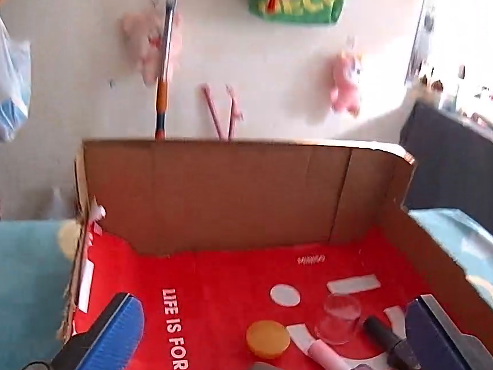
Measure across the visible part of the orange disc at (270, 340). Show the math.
Real size ~ 3.8 cm
Edges: (245, 340), (290, 340)
Size in pixels = 290 - 245 = 45 px
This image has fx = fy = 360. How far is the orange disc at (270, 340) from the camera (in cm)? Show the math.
Distance = focal length * real size / size in pixels = 360 * 3.8 / 45 = 30.4 cm
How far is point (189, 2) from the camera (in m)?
1.02
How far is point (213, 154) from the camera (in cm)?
34.0
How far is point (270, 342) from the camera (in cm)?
28.2
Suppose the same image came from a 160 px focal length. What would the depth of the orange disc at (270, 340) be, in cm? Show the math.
Distance = focal length * real size / size in pixels = 160 * 3.8 / 45 = 13.5 cm
